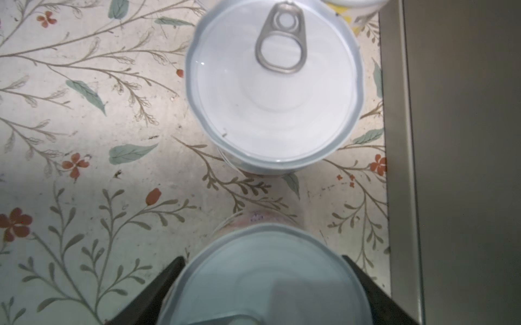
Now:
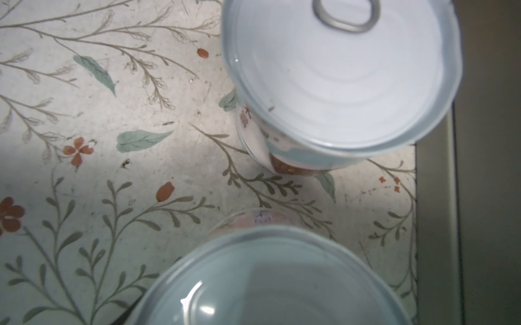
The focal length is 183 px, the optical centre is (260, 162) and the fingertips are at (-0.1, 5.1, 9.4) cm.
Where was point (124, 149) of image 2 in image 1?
[116, 162]
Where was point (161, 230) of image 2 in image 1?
[151, 229]
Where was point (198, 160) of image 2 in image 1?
[181, 168]
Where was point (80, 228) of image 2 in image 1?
[81, 231]
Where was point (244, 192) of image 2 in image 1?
[221, 193]
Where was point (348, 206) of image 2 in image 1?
[310, 201]
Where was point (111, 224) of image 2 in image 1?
[108, 226]
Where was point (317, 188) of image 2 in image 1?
[284, 187]
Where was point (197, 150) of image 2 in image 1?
[180, 159]
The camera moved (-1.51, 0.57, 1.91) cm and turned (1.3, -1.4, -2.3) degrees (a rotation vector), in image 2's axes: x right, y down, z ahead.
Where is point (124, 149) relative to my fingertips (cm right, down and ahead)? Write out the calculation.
Same point in image 1: (116, 162)
Lens distortion: small, but non-square pixels can throw off triangulation
Depth ≈ 10.6 cm
Right of the camera = (x - centre x) * depth / focal length = (124 - 260) * 10.6 / 183 = -7.9 cm
Down from the camera = (y - centre y) * depth / focal length = (149 - 162) * 10.6 / 183 = -0.8 cm
Offset = (right, down, depth) - fingertips = (-7.9, -0.8, 10.6) - (-0.1, 5.1, 9.4) = (-7.8, -5.9, 1.2) cm
Is that point where the fingertips would close? no
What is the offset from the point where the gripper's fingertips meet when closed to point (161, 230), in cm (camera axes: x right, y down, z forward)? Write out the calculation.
Same point in image 1: (151, 229)
Lens distortion: small
Corrected for the turn = (151, 229) rotated by (-1.3, 1.4, 2.3) degrees = (153, 228)
Shift in x = 153 - 161 = -8 px, too small to triangulate
Depth ≈ 10.1 cm
Right of the camera ≈ -5.5 cm
Down from the camera ≈ 3.5 cm
Offset = (right, down, depth) - fingertips = (-5.5, 3.5, 10.1) - (-0.1, 5.1, 9.4) = (-5.4, -1.6, 0.7) cm
Is that point where the fingertips would close? no
